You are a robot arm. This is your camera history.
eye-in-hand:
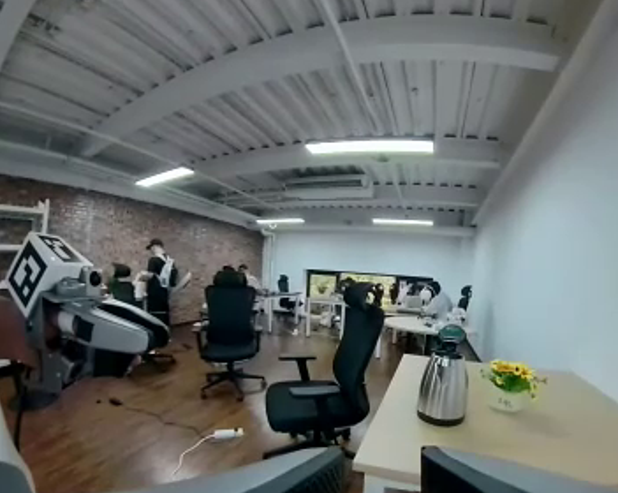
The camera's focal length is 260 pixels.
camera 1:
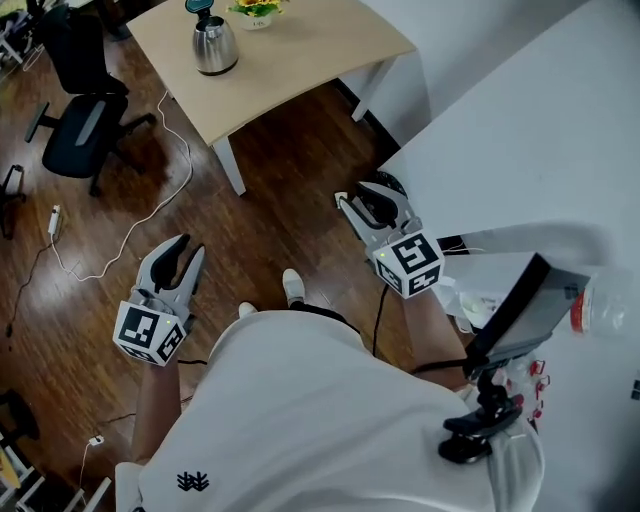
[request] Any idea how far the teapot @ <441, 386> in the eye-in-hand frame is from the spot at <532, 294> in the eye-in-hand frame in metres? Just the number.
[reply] 1.86
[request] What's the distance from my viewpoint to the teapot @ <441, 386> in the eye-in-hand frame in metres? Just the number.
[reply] 0.59
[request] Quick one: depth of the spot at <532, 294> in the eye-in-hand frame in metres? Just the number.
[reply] 1.70
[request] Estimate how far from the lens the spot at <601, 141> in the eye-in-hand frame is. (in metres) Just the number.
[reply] 0.91
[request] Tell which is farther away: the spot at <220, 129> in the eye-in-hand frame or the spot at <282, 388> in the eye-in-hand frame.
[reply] spot at <220, 129> in the eye-in-hand frame
